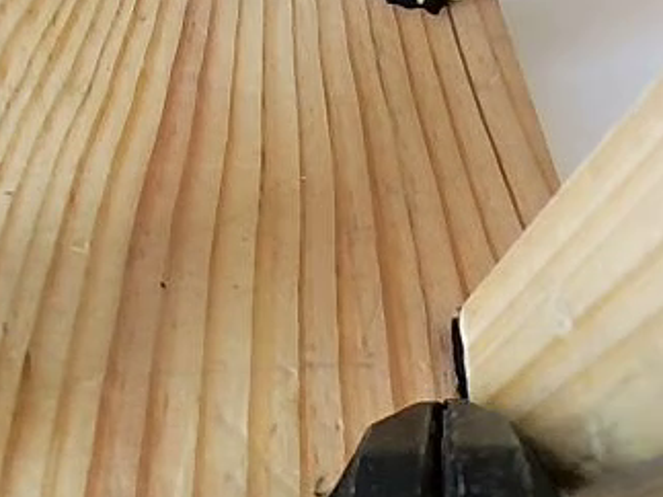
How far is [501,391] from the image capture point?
0.090 metres

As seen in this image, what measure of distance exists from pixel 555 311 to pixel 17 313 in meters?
0.084

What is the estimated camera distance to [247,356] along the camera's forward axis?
0.104m

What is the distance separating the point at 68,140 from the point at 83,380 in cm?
5.3

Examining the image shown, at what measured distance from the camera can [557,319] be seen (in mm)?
78

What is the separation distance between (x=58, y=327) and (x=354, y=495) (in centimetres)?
5.9

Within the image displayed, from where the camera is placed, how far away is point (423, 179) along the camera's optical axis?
0.440 feet

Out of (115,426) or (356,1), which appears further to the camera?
(356,1)

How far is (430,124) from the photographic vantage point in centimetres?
14.6

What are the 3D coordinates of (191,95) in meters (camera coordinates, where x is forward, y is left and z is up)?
(0.145, 0.028, 0.030)

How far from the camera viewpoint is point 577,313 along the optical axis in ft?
0.244

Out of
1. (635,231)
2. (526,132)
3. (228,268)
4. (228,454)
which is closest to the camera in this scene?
(635,231)

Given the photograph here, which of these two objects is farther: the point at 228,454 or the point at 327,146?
the point at 327,146

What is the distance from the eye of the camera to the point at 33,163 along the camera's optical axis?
0.130 metres

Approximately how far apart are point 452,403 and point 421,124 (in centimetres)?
7.4

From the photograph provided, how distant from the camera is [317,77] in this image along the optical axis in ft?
0.502

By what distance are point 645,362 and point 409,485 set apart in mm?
31

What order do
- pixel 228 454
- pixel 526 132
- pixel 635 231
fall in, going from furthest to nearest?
pixel 526 132 > pixel 228 454 > pixel 635 231

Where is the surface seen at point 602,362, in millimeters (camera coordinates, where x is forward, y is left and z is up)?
(69, -32, -13)

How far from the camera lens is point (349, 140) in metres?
0.140

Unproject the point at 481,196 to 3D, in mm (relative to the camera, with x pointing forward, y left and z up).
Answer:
(132, -32, 11)

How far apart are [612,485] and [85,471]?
74 mm
